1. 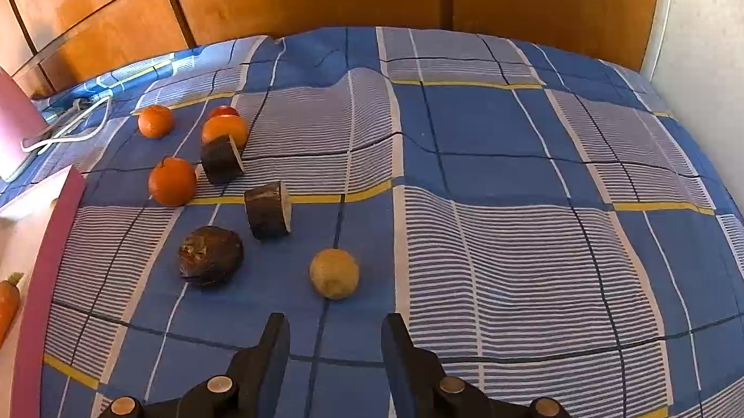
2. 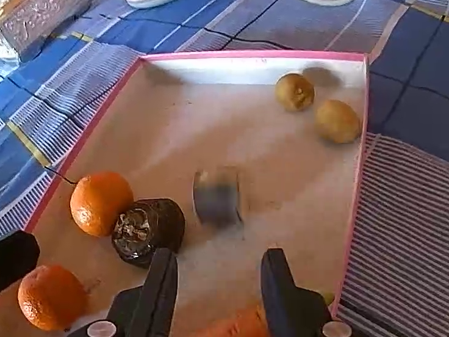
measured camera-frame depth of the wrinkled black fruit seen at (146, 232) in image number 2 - 19.5 cm
